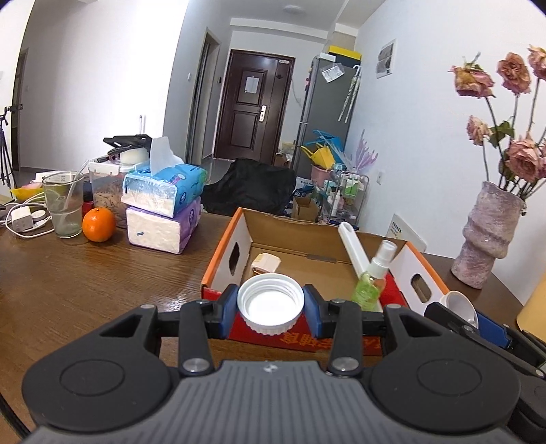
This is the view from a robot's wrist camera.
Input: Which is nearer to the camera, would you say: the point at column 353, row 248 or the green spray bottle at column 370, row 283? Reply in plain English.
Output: Between the point at column 353, row 248 and the green spray bottle at column 370, row 283, the lens is nearest to the green spray bottle.
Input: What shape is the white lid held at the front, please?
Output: Round
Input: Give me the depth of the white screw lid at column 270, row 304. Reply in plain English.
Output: Seen from the camera, the white screw lid at column 270, row 304 lies at a depth of 5.4 in.
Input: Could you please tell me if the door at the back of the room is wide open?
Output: No, it's closed
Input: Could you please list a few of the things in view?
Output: Table, box, tissue packs, vase, flowers, door
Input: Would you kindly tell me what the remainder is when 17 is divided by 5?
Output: 2
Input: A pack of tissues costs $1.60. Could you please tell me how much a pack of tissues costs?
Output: A pack of tissues costs $1.60.
